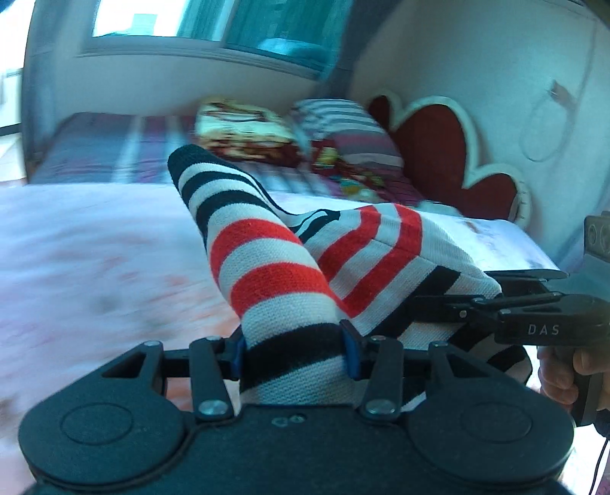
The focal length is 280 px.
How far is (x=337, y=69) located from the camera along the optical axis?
5.270 ft

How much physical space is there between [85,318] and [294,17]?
2.09 m

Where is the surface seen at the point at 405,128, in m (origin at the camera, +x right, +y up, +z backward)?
(0.684, 0.838, -1.612)

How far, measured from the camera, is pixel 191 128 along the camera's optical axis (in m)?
1.33

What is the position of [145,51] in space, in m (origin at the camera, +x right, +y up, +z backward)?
(-0.879, 1.164, -1.098)

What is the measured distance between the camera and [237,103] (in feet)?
4.82

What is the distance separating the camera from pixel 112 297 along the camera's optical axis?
0.23 meters

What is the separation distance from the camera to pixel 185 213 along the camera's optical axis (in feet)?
1.17

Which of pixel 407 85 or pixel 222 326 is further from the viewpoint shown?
pixel 407 85

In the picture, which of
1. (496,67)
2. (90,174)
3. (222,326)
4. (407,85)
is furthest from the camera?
(407,85)

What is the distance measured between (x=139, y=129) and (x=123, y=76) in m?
0.42

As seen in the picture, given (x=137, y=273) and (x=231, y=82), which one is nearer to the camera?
(x=137, y=273)

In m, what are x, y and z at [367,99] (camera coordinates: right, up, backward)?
(0.507, 1.184, -1.842)

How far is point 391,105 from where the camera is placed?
1.69 meters

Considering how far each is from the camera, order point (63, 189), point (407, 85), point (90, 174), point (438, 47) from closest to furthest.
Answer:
point (63, 189) < point (90, 174) < point (438, 47) < point (407, 85)

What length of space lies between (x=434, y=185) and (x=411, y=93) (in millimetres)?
723

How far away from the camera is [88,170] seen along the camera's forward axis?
80.3cm

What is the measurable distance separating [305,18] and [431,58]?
90.7 centimetres

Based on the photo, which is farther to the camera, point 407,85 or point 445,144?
point 407,85

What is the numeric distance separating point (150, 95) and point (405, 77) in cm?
169.1

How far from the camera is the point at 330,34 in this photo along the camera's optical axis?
1539 mm

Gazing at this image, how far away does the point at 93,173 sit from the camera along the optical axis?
800mm

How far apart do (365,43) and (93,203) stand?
2.00 meters
